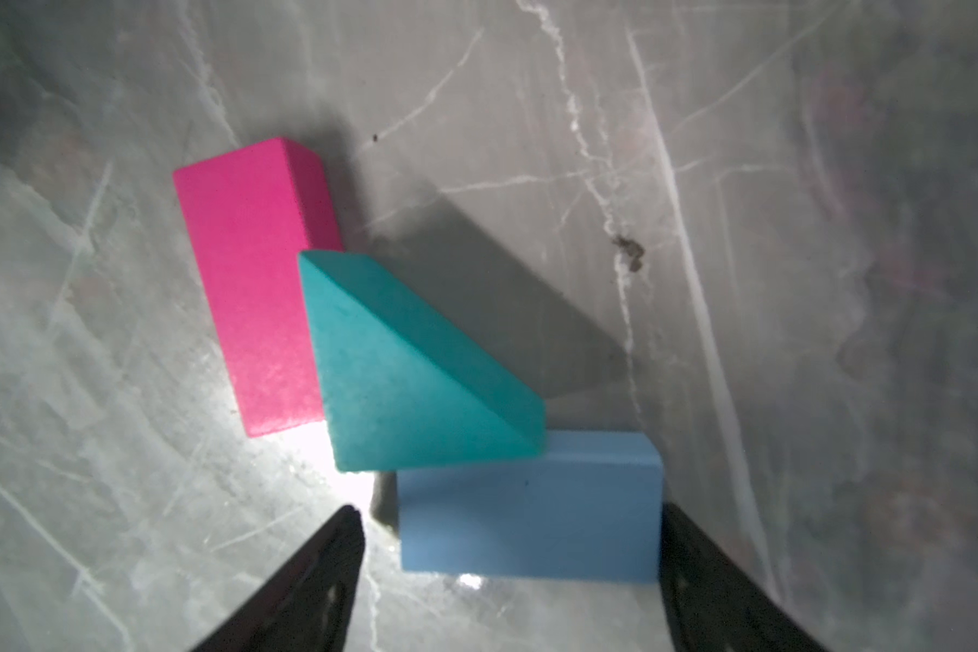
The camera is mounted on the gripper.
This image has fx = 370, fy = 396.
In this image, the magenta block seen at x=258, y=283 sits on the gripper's left.
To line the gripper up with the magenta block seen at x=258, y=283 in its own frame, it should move 54 mm left and 59 mm up.
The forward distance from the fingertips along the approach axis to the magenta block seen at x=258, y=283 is 12 mm.
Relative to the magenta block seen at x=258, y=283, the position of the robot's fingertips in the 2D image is lower.
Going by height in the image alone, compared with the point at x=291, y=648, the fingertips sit higher.
